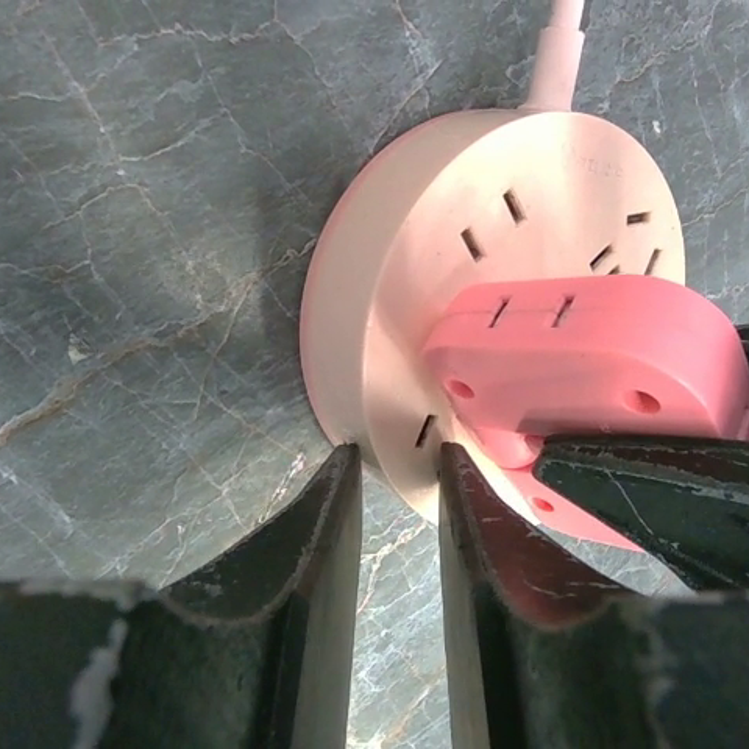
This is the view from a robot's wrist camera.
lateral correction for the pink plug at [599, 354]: right
